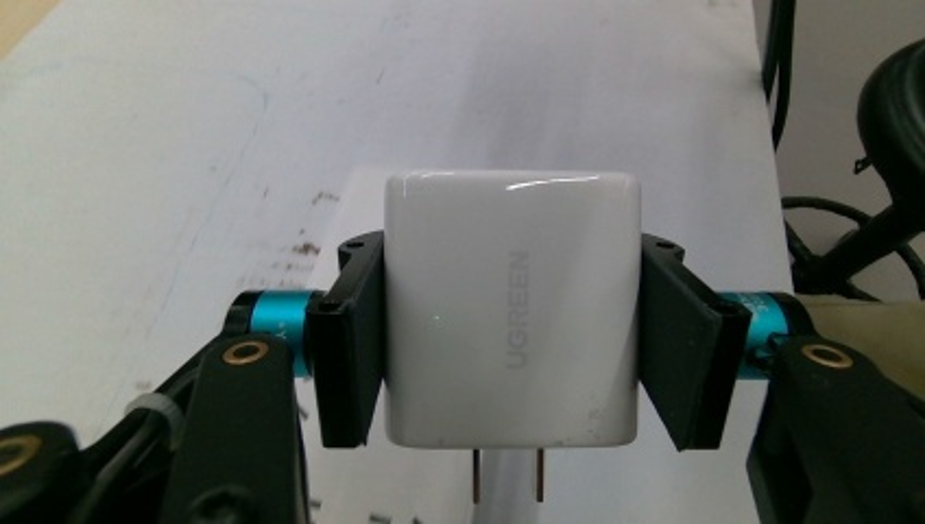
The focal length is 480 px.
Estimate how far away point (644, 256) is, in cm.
8.2
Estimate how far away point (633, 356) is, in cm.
8.1
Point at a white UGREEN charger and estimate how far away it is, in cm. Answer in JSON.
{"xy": [511, 243], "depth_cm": 7.7}
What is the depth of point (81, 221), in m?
0.258
